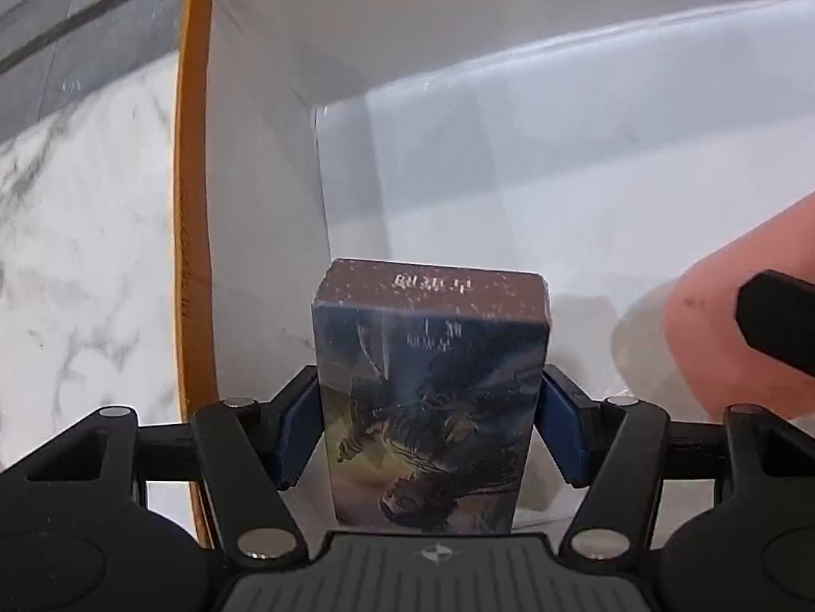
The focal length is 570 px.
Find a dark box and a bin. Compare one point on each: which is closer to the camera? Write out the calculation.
Dark box: at (430, 401), depth ~ 12.0 cm
Bin: at (191, 161), depth ~ 15.5 cm
Comparison: 12.0 < 15.5
Closer: dark box
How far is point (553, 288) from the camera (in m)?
0.223
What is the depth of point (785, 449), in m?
0.078
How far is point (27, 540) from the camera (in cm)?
4.9
